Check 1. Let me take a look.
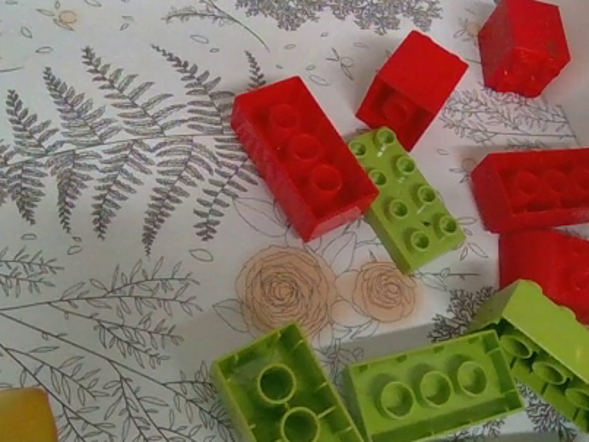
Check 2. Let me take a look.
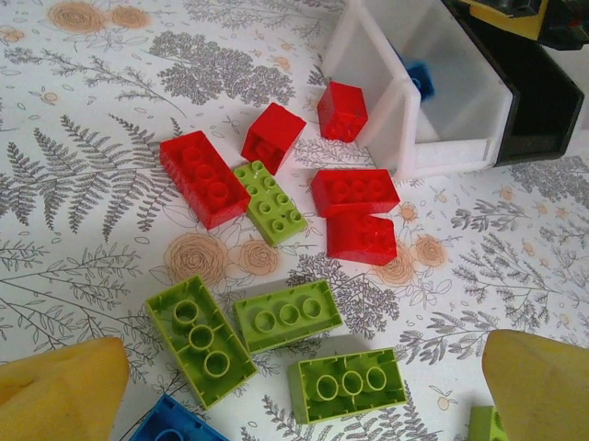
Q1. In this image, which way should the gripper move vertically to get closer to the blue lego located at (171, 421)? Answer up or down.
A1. Down.

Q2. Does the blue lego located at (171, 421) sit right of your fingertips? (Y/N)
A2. N.

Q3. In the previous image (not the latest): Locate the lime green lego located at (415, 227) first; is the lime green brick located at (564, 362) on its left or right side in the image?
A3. Right.

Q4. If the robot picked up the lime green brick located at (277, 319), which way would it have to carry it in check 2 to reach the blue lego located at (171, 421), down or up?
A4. Down.

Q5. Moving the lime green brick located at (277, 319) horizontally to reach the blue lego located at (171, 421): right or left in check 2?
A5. Left.

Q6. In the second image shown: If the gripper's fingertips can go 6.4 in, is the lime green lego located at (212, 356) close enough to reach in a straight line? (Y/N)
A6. Y.

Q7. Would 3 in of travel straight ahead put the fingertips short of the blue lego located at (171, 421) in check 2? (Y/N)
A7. N.

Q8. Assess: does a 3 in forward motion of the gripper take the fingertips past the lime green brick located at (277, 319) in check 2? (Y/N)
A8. N.

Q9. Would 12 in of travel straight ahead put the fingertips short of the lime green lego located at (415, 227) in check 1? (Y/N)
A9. N.

